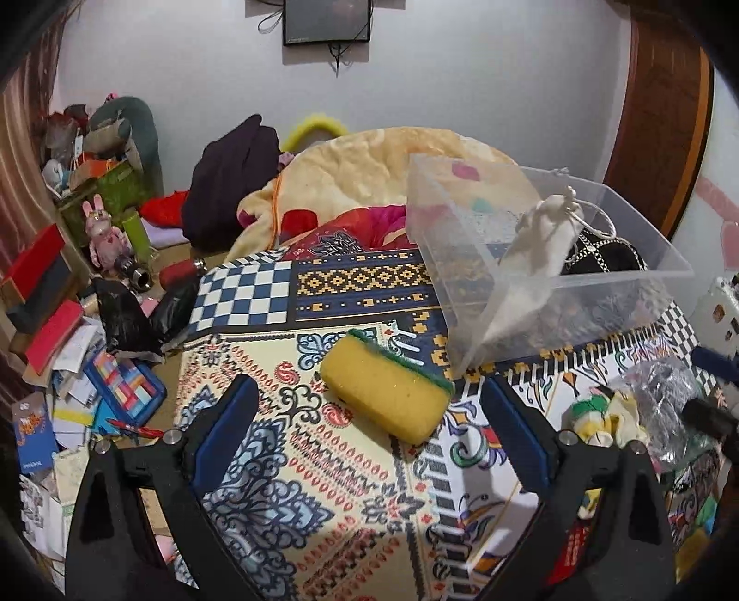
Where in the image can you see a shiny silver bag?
(665, 398)

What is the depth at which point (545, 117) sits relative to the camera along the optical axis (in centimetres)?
127.7

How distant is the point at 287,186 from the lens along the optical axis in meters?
0.591

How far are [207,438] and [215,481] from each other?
0.015 m

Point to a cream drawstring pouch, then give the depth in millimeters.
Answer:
(541, 245), 141 millimeters

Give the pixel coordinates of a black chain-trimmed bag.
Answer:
(601, 259)

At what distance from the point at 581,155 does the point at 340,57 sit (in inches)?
70.62

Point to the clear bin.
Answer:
(578, 278)

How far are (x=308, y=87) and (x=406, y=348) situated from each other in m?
1.420

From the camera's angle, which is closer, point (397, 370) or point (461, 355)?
point (397, 370)

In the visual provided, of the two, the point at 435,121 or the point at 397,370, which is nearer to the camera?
the point at 397,370

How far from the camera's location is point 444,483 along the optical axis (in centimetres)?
11.6

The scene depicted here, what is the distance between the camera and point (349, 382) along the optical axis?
0.124m

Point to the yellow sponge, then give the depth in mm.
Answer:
[386, 393], 117 mm

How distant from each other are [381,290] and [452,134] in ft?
2.344

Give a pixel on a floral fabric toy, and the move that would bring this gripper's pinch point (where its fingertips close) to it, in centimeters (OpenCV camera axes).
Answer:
(596, 416), offset (12.1, 2.8, -2.5)

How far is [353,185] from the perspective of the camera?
61.5cm

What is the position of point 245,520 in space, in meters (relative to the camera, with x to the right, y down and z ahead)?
(-0.063, 0.111, 0.099)

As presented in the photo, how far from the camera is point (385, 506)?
0.358ft

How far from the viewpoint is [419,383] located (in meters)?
0.119

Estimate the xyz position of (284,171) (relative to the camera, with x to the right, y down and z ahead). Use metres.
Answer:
(-0.217, -0.321, 0.647)

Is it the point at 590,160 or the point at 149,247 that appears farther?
the point at 590,160

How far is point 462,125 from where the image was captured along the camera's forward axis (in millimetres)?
1323
